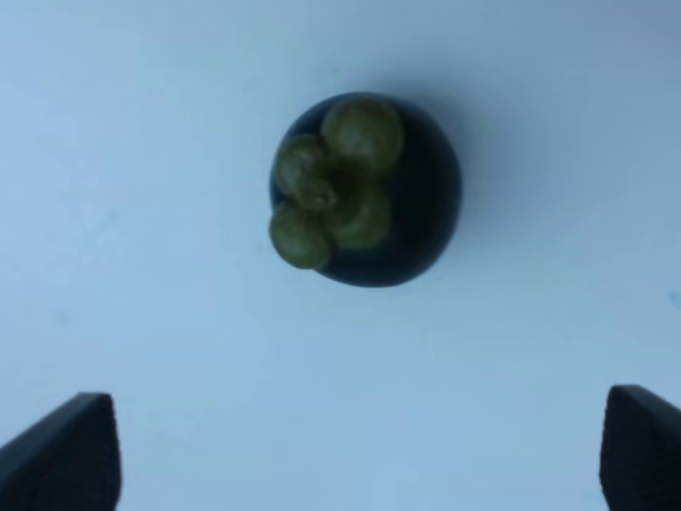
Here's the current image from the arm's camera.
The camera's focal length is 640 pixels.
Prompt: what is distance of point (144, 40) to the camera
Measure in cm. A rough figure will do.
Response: 24

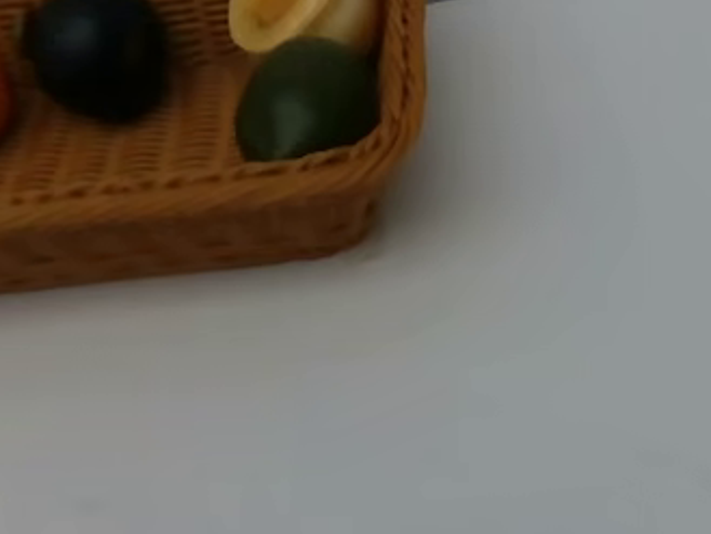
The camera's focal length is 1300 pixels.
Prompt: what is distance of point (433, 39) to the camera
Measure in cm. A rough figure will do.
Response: 66

